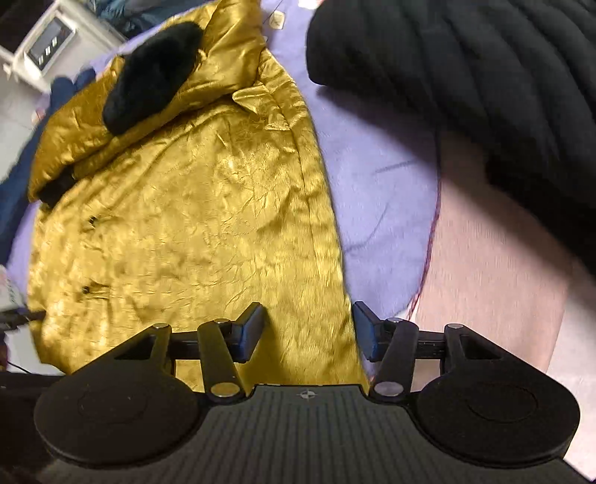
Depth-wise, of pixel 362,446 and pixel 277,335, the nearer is pixel 362,446.
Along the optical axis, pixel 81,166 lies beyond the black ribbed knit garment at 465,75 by 17.5 centimetres.
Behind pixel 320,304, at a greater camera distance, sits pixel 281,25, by 9.1 centimetres.
